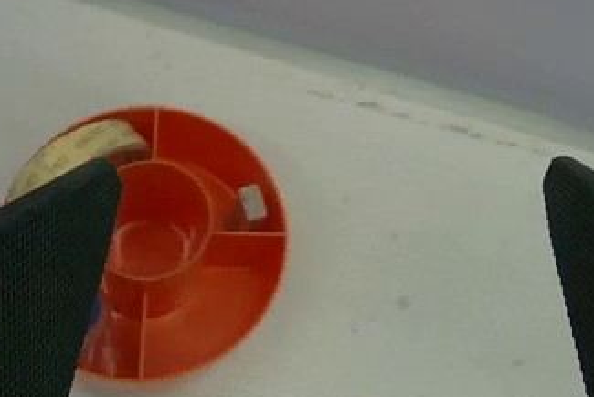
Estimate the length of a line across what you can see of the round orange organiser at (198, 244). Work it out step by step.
Actual size: about 14.4 cm
Edge pixels: (126, 109), (205, 364)
Size in pixels = sqrt((205 - 126)^2 + (364 - 109)^2) = 267 px
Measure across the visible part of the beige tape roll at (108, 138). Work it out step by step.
Actual size: about 6.1 cm
Edge pixels: (18, 172), (137, 134)
Size in pixels = sqrt((137 - 18)^2 + (172 - 134)^2) = 125 px
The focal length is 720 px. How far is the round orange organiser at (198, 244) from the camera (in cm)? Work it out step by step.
Depth = focal length * actual size / size in pixels = 720 * 14.4 / 267 = 38.8 cm
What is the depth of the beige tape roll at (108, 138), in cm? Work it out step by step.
Depth = focal length * actual size / size in pixels = 720 * 6.1 / 125 = 35.1 cm
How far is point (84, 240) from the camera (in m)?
0.13
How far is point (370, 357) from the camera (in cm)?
46.3
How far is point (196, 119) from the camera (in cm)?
40.8
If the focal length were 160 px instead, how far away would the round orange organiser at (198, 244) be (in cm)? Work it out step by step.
Depth = focal length * actual size / size in pixels = 160 * 14.4 / 267 = 8.6 cm
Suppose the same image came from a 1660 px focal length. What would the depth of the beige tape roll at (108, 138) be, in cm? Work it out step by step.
Depth = focal length * actual size / size in pixels = 1660 * 6.1 / 125 = 81.0 cm
